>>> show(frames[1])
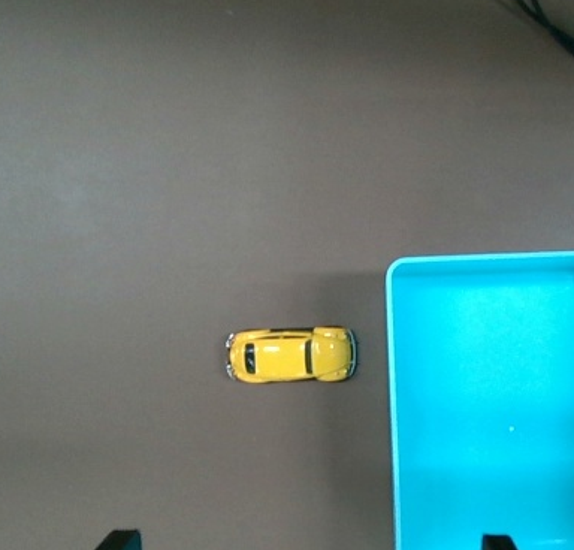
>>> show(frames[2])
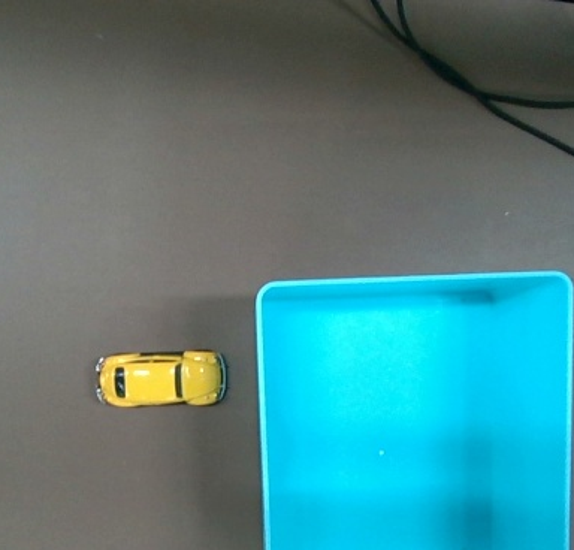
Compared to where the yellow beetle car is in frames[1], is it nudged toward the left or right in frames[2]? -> Left
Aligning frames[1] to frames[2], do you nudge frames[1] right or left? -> Left
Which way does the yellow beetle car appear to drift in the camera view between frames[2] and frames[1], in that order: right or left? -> Right
